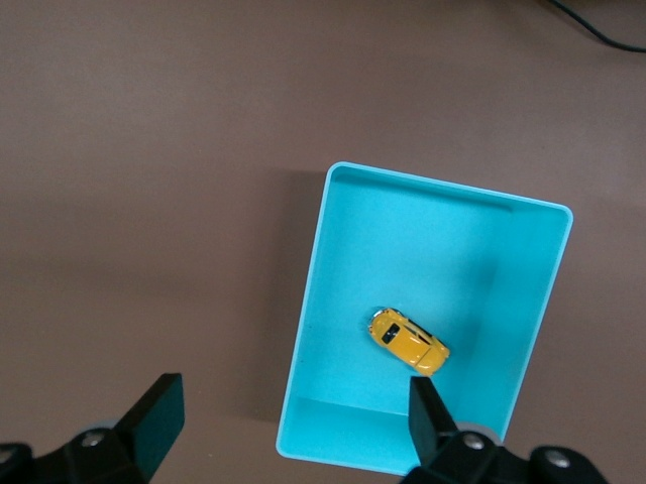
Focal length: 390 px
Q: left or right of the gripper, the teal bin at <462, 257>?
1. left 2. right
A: 2
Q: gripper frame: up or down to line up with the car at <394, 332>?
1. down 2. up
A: 1
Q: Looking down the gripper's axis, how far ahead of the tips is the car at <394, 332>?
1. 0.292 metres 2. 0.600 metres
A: 1
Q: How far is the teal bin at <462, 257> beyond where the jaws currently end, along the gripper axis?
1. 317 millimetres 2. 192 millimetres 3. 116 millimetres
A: 1
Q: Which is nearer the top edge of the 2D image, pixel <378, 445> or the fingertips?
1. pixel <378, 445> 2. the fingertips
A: 2
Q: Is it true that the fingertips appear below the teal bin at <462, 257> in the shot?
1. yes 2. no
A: 1
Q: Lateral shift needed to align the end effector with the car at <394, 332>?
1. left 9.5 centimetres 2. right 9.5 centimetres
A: 2
